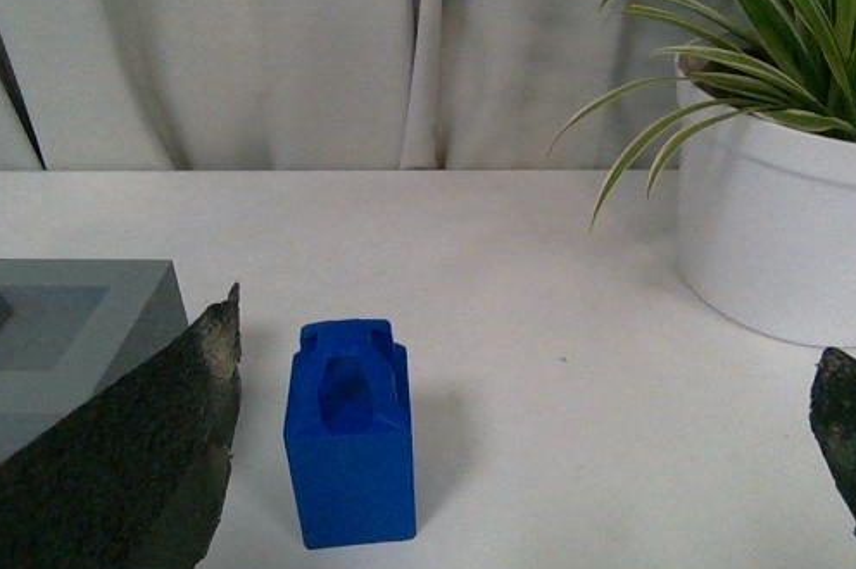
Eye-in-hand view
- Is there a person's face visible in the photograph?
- No, there is not.
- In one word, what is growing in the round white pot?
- Plant
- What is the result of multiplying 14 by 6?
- 84
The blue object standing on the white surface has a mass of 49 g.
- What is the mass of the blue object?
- 49 g
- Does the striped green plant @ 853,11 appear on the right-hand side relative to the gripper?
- yes
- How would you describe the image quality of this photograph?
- Somewhat grainy
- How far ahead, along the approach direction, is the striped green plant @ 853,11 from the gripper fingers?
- 274 millimetres along the approach axis.
